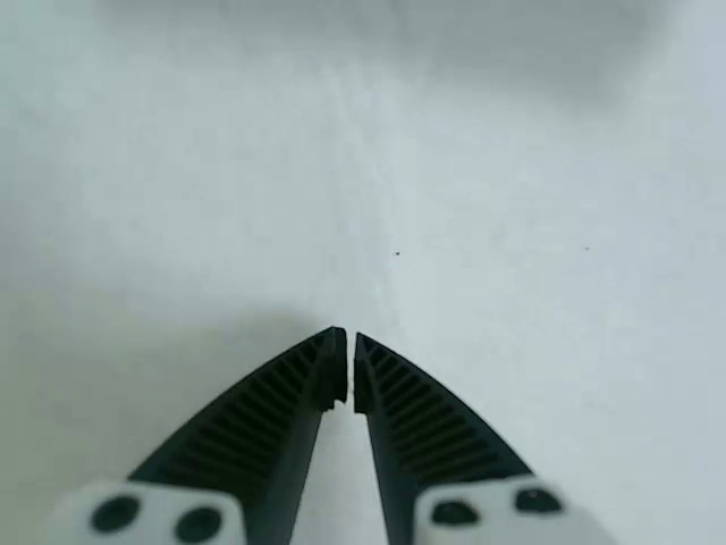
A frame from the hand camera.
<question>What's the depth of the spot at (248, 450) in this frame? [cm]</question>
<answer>8.9 cm, roughly.</answer>
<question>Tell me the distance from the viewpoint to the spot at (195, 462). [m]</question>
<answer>0.086 m from the camera.</answer>
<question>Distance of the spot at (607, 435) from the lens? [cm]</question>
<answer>About 14.3 cm.</answer>
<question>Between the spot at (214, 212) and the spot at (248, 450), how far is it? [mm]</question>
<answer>I get 64 mm.</answer>
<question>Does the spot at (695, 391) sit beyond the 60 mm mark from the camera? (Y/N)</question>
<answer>Y</answer>
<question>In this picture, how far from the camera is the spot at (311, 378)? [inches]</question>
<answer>It's 4.3 in away.</answer>
